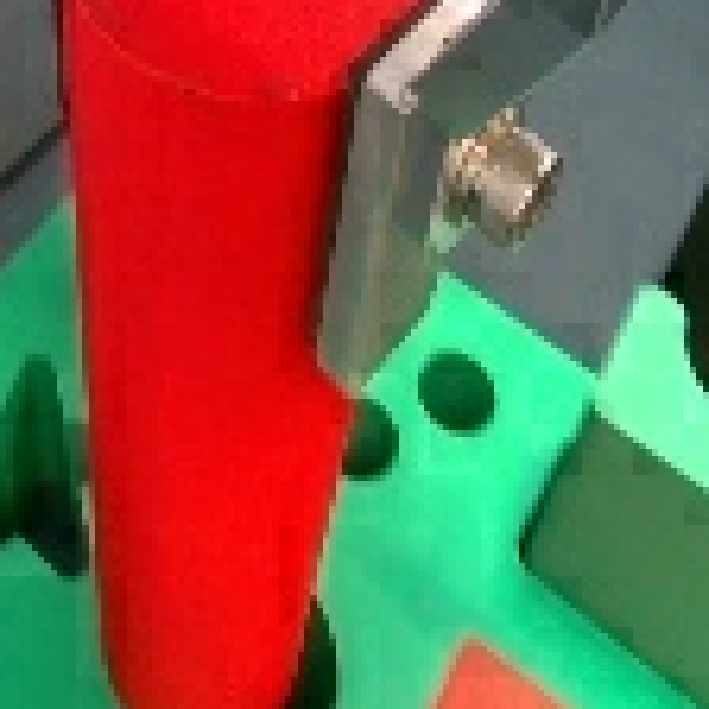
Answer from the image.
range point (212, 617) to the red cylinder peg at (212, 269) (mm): 75
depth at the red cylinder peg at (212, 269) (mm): 128
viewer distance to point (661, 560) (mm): 242
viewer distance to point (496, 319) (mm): 307
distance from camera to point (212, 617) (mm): 186
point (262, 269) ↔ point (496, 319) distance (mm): 186
